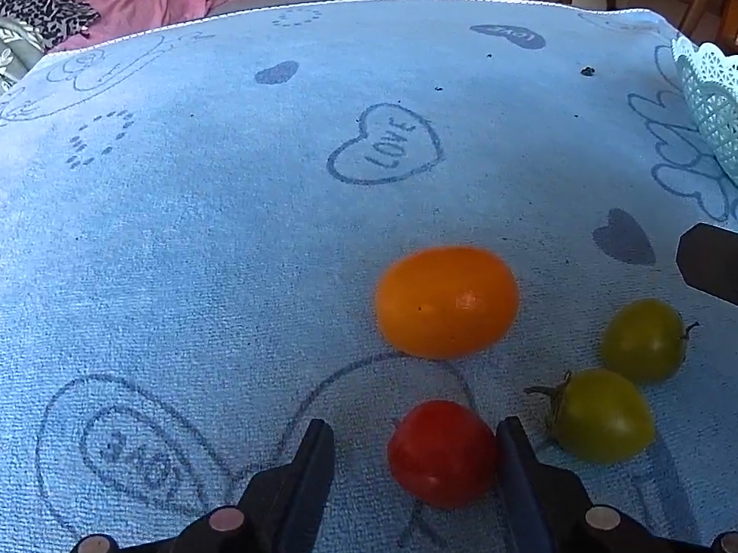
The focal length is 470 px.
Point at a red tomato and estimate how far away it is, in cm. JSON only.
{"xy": [442, 456], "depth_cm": 10.7}
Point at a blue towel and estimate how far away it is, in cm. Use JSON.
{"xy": [194, 267], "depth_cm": 17.0}
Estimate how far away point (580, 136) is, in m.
0.248
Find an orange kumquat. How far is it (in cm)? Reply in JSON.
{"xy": [446, 303], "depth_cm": 13.1}
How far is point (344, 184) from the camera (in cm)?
20.6
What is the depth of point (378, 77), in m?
0.282
